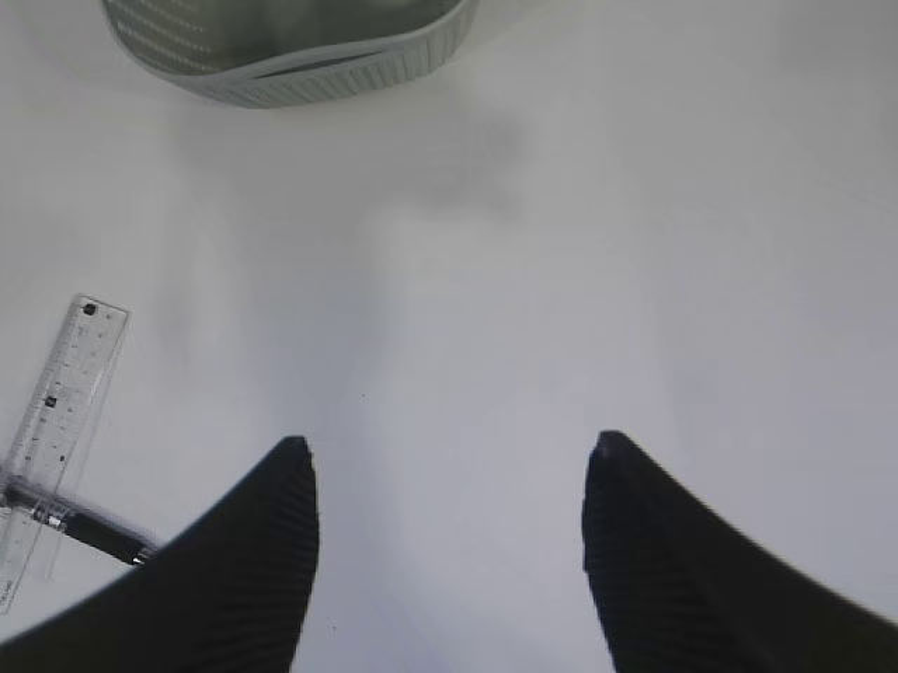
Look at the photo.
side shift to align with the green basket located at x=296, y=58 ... 5 centimeters to the left
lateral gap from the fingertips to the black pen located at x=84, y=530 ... 18 centimeters to the left
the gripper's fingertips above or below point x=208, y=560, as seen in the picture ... Above
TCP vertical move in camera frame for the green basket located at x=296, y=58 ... Up
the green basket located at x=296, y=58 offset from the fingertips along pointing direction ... 16 centimeters
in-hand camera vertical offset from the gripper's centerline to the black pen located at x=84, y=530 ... 17 centimeters down
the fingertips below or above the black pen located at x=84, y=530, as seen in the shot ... Above
